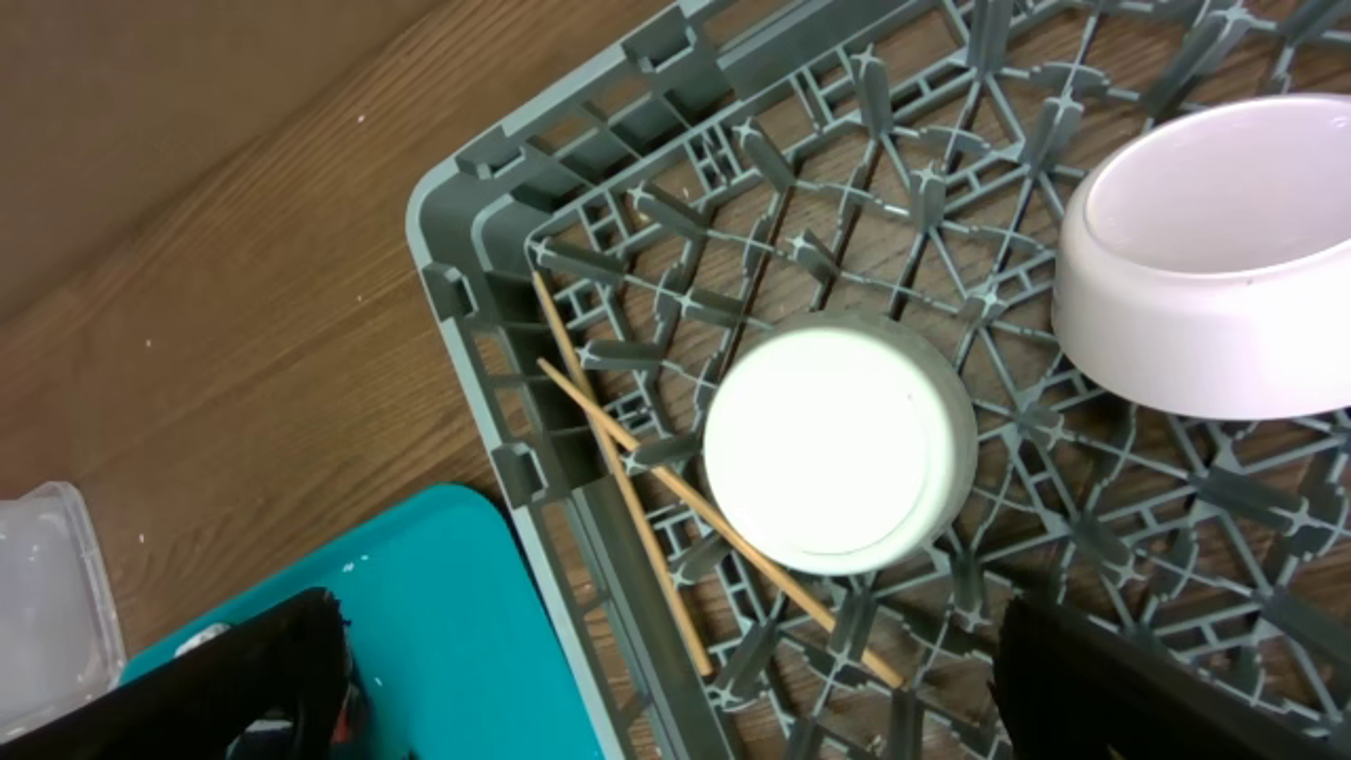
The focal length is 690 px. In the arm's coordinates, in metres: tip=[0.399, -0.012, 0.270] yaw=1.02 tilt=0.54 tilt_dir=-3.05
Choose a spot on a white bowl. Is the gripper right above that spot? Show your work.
White bowl: at (1204, 267)
Where the gripper would land: (829, 467)
Offset right in the picture ≈ 0.115 m
Offset up in the picture ≈ 0.069 m
Picture right, in the arm's axes = (cos(yaw), sin(yaw)) = (cos(1.02), sin(1.02)) = (0.523, 0.852)
Picture up, in the arm's axes = (-sin(yaw), cos(yaw)) = (-0.852, 0.523)
Move = offset right × picture right + offset up × picture up = 0.115 × (0.523, 0.852) + 0.069 × (-0.852, 0.523) = (0.001, 0.134) m
New position = tip + move = (0.399, -0.012) + (0.001, 0.134) = (0.400, 0.122) m
Distance to move = √(0.001² + 0.134²) = 0.134 m
Lined up (within 0.02 m)? 0.134 ≥ 0.02, so no
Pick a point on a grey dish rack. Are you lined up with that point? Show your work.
Grey dish rack: at (809, 155)
Where the gripper would land: (829, 467)
Offset right in the picture ≈ -0.022 m
Offset up in the picture ≈ 0.151 m
Picture right, in the arm's axes = (cos(yaw), sin(yaw)) = (cos(1.02), sin(1.02)) = (0.523, 0.852)
Picture up, in the arm's axes = (-sin(yaw), cos(yaw)) = (-0.852, 0.523)
Move = offset right × picture right + offset up × picture up = -0.022 × (0.523, 0.852) + 0.151 × (-0.852, 0.523) = (-0.140, 0.060) m
New position = tip + move = (0.399, -0.012) + (-0.140, 0.060) = (0.259, 0.048) m
Distance to move = √((-0.140)² + 0.060²) = 0.152 m
Lined up (within 0.02 m)? 0.152 ≥ 0.02, so no
